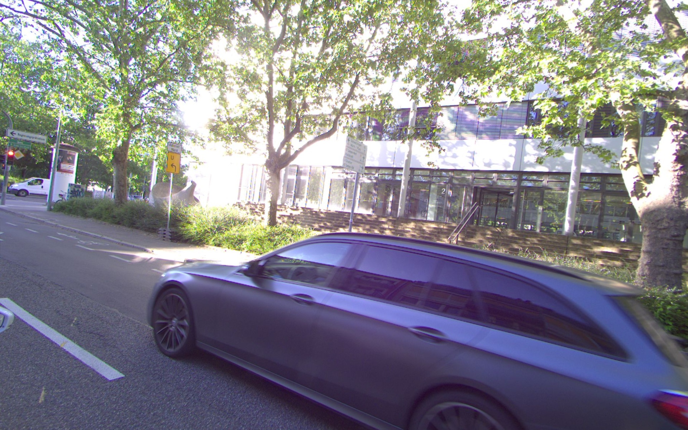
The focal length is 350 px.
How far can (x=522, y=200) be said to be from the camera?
19230 millimetres

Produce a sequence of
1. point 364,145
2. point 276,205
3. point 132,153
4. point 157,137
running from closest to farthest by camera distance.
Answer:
point 364,145 < point 276,205 < point 132,153 < point 157,137

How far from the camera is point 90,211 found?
16.8m

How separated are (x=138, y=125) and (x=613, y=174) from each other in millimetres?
23554

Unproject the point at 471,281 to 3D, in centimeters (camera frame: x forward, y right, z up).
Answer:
(235, 84, -36)

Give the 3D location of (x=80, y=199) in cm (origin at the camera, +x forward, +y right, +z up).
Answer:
(2062, -1549, 141)

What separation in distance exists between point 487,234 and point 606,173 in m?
7.31

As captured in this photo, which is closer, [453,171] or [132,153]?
[132,153]

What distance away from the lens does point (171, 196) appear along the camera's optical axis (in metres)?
16.9

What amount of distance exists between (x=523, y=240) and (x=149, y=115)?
20776 millimetres

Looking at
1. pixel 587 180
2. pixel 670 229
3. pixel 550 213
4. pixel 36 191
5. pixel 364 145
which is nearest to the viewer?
pixel 670 229

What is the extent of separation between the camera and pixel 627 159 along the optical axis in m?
7.70

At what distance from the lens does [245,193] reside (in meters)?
31.4

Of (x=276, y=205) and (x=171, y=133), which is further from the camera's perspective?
(x=171, y=133)

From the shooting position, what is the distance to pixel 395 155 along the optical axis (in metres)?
23.0

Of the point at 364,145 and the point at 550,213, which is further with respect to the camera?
the point at 550,213

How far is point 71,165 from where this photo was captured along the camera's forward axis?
24.5 meters

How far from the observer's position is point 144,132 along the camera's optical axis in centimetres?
2143

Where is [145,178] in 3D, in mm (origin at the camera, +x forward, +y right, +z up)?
(49721, -28173, 6244)

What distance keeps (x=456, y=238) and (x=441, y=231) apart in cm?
96

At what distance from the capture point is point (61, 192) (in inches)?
952

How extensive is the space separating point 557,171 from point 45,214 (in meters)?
26.0

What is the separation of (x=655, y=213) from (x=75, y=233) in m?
17.2
